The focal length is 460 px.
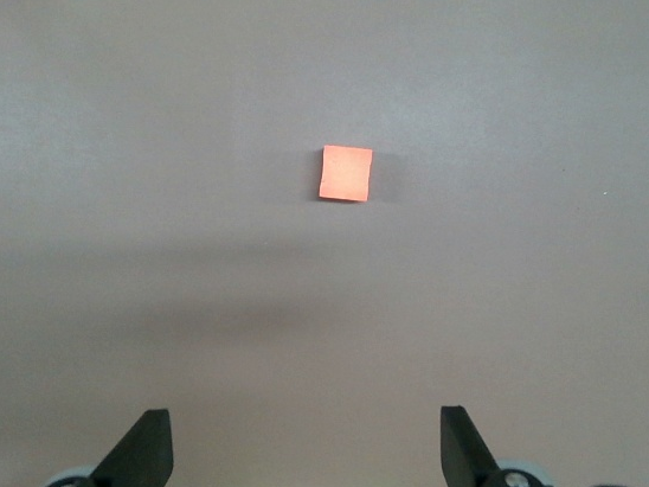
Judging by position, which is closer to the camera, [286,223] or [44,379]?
[286,223]

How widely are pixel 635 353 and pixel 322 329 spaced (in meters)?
0.450

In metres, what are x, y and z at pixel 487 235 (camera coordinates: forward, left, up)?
(0.620, -0.223, 0.011)

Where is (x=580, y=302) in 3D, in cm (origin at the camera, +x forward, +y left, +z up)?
(63.0, -36.0, -8.3)

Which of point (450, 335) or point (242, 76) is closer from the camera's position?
point (242, 76)

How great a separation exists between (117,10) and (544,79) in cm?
55.6

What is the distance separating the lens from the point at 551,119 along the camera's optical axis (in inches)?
23.30

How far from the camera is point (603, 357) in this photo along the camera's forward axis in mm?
641

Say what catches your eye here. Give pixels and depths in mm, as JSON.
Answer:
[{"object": "orange block", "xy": [346, 174], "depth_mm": 569}]

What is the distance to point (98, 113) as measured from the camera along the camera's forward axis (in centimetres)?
61.5

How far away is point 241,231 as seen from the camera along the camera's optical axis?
0.634 m

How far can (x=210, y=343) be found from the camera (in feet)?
2.174

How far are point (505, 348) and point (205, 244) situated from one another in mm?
448

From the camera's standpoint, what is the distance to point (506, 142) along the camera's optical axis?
59.9 centimetres

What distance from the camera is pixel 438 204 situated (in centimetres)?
61.7

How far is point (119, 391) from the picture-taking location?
682 mm

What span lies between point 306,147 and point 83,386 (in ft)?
1.580

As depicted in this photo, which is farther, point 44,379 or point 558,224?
point 44,379
